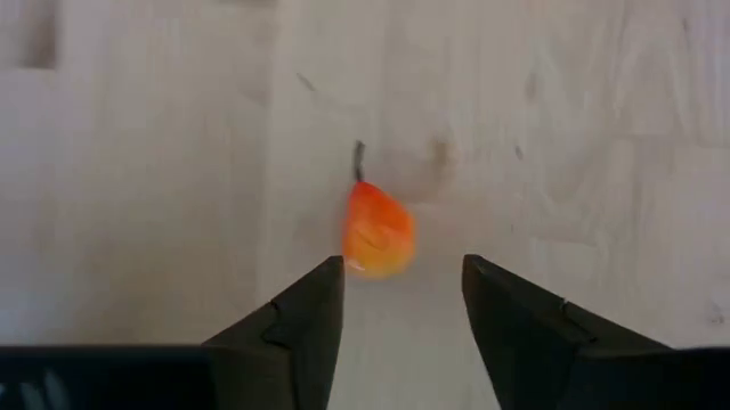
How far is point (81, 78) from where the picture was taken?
165 mm

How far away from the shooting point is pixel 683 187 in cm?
15.0

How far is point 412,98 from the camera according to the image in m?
0.155

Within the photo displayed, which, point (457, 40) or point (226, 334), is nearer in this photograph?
point (226, 334)

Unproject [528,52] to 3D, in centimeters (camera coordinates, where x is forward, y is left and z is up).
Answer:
(15.1, -6.7, 6.4)

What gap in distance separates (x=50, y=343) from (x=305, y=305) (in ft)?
0.578

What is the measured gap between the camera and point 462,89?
0.504ft

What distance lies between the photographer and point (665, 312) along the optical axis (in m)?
0.153

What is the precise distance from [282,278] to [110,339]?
0.089 m

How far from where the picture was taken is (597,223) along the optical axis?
153 mm

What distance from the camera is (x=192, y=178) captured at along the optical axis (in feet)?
0.537

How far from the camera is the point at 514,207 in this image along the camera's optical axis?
155 mm

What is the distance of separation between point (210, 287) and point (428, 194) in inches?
4.16

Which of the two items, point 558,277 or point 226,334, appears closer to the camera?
point 226,334

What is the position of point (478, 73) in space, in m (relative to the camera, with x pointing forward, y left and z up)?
(0.153, -0.046, 0.056)

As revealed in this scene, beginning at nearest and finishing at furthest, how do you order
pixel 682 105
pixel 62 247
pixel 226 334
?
pixel 226 334, pixel 682 105, pixel 62 247

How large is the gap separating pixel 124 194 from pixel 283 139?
7.8 centimetres
